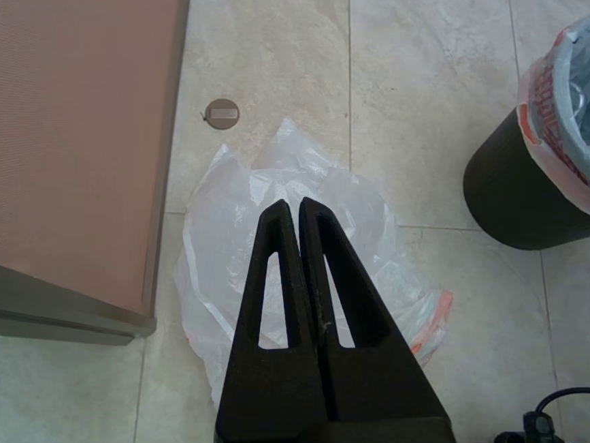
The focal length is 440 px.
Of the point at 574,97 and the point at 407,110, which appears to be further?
the point at 407,110

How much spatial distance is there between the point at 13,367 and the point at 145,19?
0.51 m

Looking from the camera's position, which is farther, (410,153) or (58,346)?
(410,153)

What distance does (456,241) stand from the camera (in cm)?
75.4

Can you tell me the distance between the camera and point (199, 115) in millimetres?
784

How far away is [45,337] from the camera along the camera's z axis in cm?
36.5

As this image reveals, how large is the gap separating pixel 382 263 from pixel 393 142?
26.4 cm

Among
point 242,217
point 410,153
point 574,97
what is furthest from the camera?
point 410,153

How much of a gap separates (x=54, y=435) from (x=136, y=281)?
0.837ft

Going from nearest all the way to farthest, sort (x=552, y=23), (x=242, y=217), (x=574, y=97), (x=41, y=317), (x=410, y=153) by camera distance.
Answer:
1. (x=41, y=317)
2. (x=242, y=217)
3. (x=574, y=97)
4. (x=410, y=153)
5. (x=552, y=23)

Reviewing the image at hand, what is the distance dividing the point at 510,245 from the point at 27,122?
0.72 metres

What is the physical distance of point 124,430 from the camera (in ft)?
1.96

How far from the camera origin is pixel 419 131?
82.5 cm

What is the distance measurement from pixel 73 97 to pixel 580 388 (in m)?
0.78

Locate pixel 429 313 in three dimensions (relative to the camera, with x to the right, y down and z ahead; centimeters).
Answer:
(17.8, 12.4, 61.3)

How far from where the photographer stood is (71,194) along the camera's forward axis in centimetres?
35.1

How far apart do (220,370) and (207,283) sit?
0.13 meters

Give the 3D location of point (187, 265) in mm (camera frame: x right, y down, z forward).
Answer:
(-128, 52, 520)

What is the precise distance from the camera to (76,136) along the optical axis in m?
0.36

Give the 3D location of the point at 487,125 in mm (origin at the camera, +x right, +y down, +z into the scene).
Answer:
(347, -174, 846)

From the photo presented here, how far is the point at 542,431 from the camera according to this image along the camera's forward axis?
0.47m

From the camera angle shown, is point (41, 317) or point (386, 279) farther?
point (386, 279)

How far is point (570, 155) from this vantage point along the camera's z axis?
0.49m
